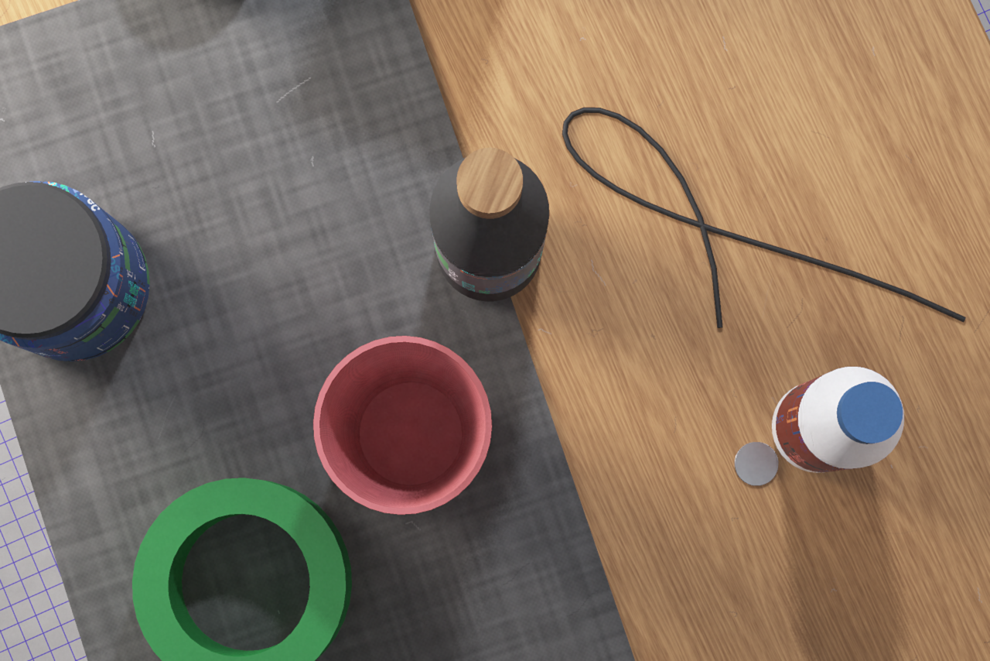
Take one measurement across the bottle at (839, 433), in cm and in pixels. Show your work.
Actual span ~ 5.0 cm
Edge pixels: (828, 373), (847, 469)
Apparent span = sqrt((847 - 828)**2 + (469 - 373)**2) = 98 px
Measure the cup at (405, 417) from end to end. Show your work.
Actual span ~ 9.0 cm
Edge pixels: (362, 504), (442, 345)
Apparent span = sqrt((442 - 362)**2 + (504 - 345)**2) = 178 px
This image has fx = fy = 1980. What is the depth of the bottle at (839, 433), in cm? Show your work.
Depth = focal length * actual span / apparent span = 1980 * 5.0 / 98 = 101.0 cm
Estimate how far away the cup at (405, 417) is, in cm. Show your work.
Depth = focal length * actual span / apparent span = 1980 * 9.0 / 178 = 100.1 cm
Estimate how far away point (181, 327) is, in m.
1.118
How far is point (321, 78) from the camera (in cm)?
113.2
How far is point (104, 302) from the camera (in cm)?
102.1
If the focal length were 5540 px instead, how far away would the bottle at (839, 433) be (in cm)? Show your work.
Depth = focal length * actual span / apparent span = 5540 * 5.0 / 98 = 282.7 cm
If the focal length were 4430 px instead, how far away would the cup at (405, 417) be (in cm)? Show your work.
Depth = focal length * actual span / apparent span = 4430 * 9.0 / 178 = 224.0 cm
